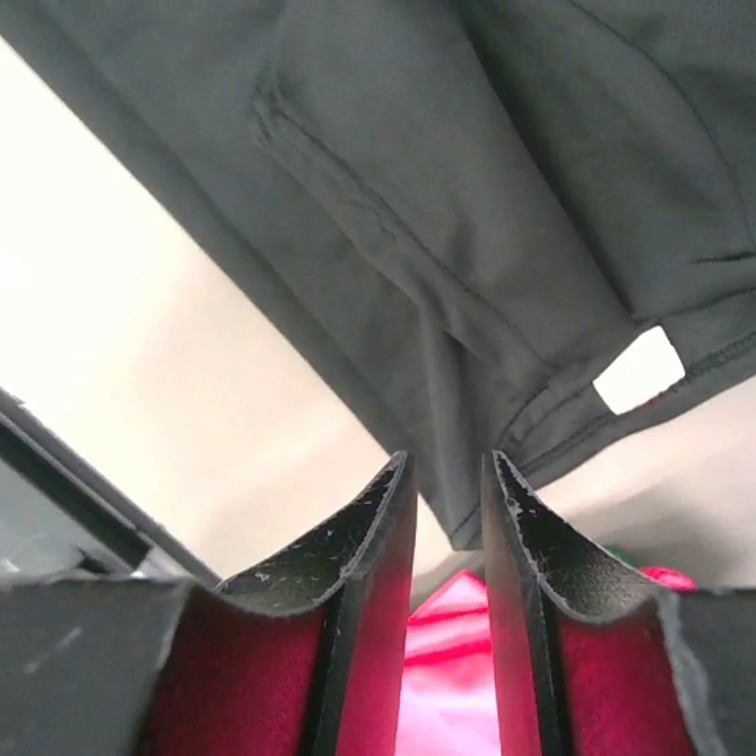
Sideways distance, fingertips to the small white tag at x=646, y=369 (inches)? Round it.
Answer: right by 3 inches
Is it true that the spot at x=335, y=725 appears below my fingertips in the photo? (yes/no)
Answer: yes
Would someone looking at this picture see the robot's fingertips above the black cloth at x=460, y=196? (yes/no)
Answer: no
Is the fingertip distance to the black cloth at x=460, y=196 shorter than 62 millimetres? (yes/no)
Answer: no
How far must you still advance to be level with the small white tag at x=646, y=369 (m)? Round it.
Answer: 0.07 metres
